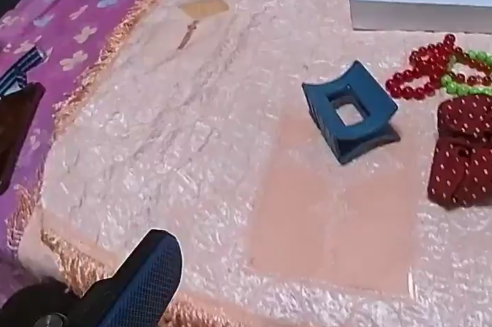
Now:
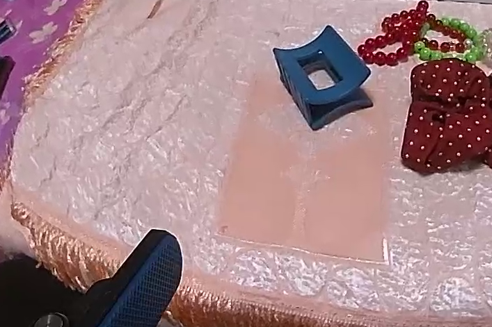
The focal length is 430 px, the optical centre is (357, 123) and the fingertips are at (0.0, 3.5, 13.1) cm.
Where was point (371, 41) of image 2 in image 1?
[398, 75]
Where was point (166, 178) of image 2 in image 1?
[196, 210]
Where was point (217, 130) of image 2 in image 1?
[247, 163]
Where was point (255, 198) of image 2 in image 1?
[284, 232]
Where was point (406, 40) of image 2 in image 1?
[433, 74]
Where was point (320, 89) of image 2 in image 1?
[348, 124]
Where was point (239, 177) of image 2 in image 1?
[267, 211]
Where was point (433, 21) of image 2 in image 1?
[460, 54]
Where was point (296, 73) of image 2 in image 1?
[324, 108]
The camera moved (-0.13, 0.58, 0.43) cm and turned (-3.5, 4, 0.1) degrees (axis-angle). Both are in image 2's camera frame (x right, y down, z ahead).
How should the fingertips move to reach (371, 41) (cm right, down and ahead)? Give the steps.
Match in image 1: (398, 75)
Lens distortion: small
With the camera's turn undone = (398, 75) rotated by (3.5, -4, -0.1) degrees = (368, 48)
Shift in y = 48 − 41 = 7 px, too small to triangulate
Depth ≈ 33.2 cm
Right of the camera = (x − centre x) × depth ÷ focal length = (371 − 357) × 33.2 ÷ 430 = 1.1 cm
Down from the camera = (y − centre y) × depth ÷ focal length = (41 − 123) × 33.2 ÷ 430 = -6.3 cm
From the fingertips = (right, down, depth) − fingertips = (1.1, -6.3, 33.2) − (0.0, 3.5, 13.1) = (1.1, -9.8, 20.1) cm
Would the fingertips close on that exact spot? no
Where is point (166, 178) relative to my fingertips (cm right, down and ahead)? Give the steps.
Match in image 1: (196, 210)
Lens distortion: too large to triangulate
Depth ≈ 25.2 cm
Right of the camera ≈ -12.1 cm
Down from the camera ≈ 3.5 cm
From the fingertips = (right, down, depth) − fingertips = (-12.1, 3.5, 25.2) − (0.0, 3.5, 13.1) = (-12.1, 0.0, 12.1) cm
Would the fingertips close on that exact spot? no
